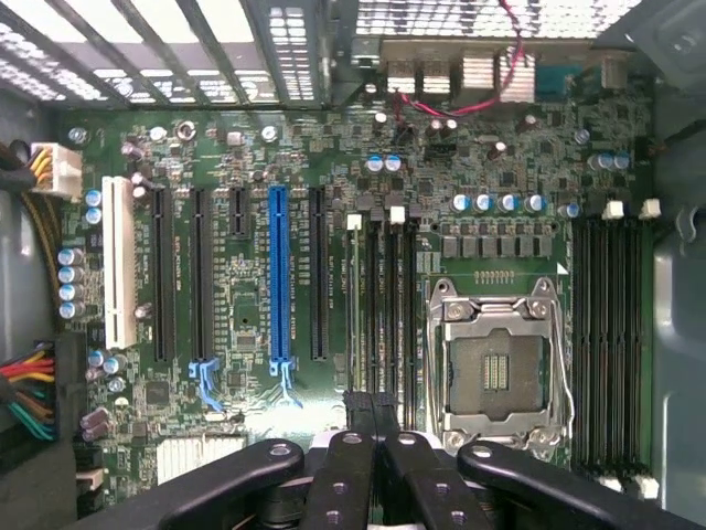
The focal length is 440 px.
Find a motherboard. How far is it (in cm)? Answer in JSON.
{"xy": [273, 264], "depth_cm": 22.5}
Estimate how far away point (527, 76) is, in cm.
20.6
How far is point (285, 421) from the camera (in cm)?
23.4
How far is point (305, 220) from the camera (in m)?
0.232
